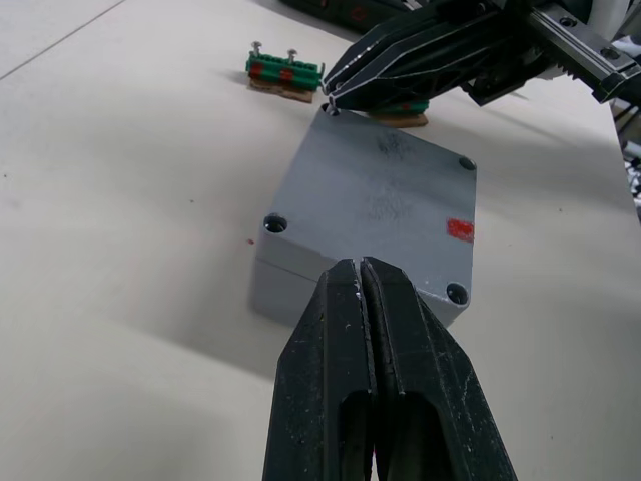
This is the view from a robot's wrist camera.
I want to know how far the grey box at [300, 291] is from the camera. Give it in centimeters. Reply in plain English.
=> It's about 14.1 cm away.
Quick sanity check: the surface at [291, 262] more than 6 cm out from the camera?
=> yes
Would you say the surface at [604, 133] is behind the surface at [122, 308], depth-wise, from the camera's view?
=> yes
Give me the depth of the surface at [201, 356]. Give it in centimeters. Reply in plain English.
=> Maybe 14.9 cm.
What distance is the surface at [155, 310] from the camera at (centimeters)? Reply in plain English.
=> 15.4 cm, roughly.
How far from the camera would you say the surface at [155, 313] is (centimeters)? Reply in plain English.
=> The depth is 15.4 cm.
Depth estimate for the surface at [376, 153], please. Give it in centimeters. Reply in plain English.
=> 15.4 cm or so.
